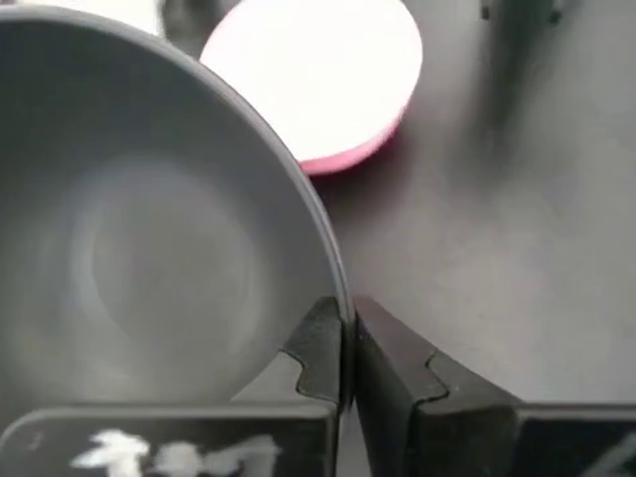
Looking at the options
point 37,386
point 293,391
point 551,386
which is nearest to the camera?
point 293,391

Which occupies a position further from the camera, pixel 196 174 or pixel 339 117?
pixel 339 117

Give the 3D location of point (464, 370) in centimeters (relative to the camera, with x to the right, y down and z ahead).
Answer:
(2.3, 2.1, 6.8)

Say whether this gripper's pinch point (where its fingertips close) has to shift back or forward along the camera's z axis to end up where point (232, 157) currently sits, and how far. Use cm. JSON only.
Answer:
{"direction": "forward", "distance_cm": 2.0}

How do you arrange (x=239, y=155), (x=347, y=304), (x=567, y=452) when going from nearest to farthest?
(x=567, y=452) < (x=347, y=304) < (x=239, y=155)

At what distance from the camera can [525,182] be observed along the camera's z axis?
32.1cm

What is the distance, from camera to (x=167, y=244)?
5.99 inches

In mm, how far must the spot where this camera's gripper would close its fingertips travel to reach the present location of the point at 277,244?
36

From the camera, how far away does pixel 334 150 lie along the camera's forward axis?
27.6 centimetres

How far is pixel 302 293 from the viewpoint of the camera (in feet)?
0.424

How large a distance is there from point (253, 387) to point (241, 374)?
91mm

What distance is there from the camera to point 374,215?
339mm

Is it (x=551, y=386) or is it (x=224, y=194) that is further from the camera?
(x=551, y=386)

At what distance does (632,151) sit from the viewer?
1.019 ft

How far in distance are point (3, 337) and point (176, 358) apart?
2.47 inches

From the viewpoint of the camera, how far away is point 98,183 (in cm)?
14.8

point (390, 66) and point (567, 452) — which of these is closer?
point (567, 452)

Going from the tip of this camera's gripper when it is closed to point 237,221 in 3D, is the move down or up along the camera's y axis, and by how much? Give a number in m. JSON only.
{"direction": "up", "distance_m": 0.025}

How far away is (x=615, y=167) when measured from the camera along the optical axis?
0.310 m

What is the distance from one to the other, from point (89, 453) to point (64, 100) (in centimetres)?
12.2

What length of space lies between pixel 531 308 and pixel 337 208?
0.514 feet

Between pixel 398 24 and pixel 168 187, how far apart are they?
23.1 cm

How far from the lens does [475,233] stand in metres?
0.317

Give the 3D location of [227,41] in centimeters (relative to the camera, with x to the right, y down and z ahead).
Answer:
(-7.2, -15.5, 33.5)

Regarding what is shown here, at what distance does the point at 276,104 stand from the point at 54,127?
0.674 feet

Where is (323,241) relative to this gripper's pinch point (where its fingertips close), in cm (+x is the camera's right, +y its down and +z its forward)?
(-0.5, -1.8, -1.2)

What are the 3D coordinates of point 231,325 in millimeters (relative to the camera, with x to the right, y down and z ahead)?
(-31, 31, 151)
